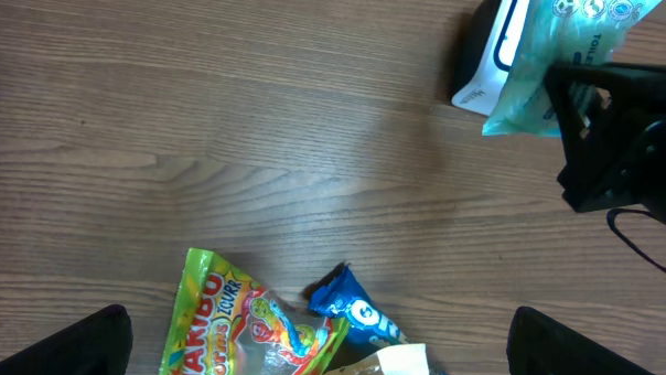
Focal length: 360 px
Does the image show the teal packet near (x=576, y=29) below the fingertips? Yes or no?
no

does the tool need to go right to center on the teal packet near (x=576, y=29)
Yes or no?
yes

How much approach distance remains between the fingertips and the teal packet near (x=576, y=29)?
around 18.5 centimetres

